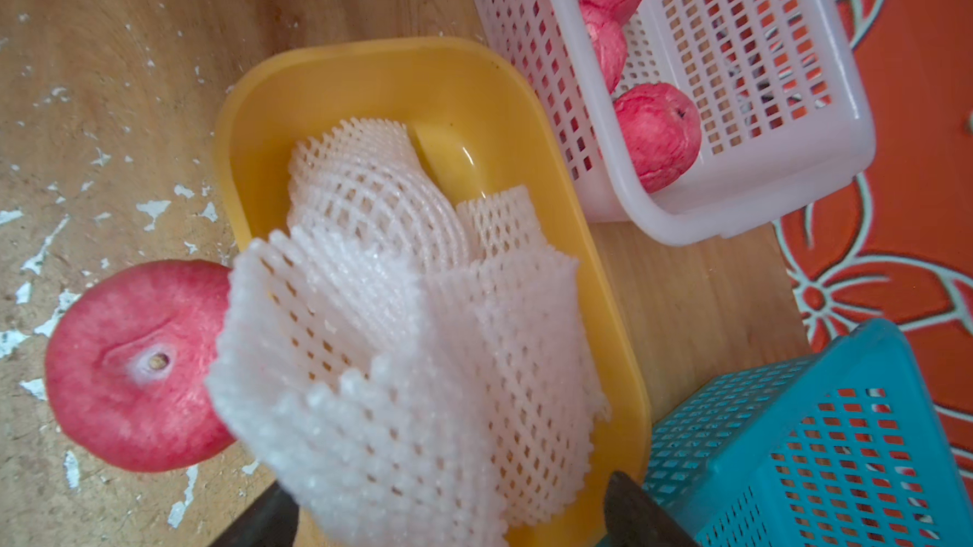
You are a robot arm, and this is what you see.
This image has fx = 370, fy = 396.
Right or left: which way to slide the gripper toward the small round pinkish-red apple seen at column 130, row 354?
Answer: Left
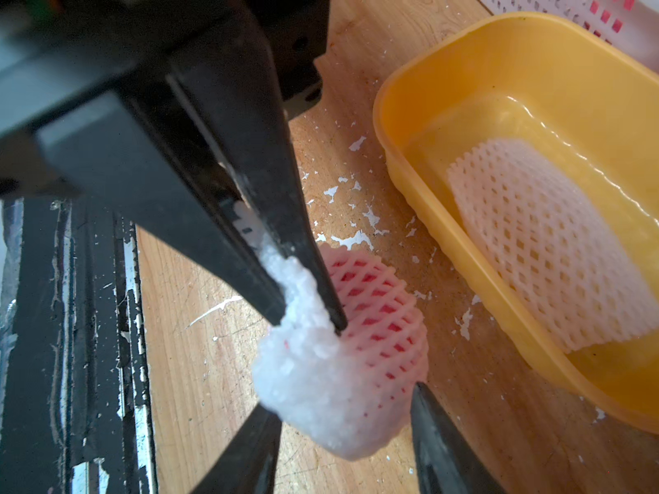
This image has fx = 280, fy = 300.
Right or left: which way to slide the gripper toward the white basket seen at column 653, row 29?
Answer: Right
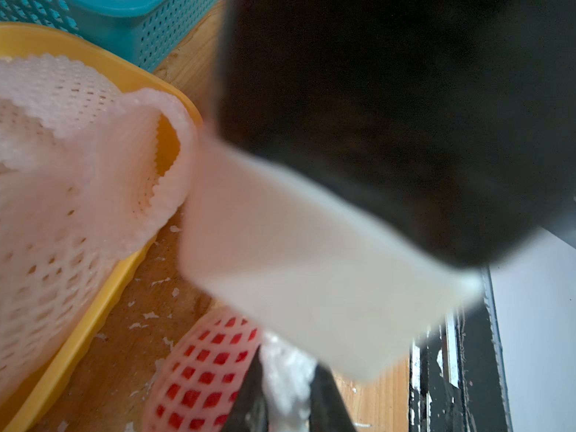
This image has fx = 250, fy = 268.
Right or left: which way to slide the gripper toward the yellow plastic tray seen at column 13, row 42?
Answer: Left
